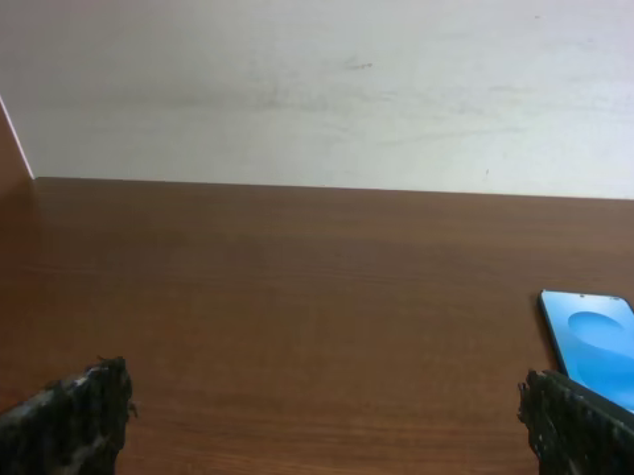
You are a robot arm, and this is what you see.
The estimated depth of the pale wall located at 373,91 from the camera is 22.3 in.
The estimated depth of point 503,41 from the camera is 20.1 in.
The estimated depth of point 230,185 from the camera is 25.8 in.
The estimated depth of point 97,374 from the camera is 3.4 in.
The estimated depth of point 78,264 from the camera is 18.6 in.
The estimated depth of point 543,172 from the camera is 22.7 in.
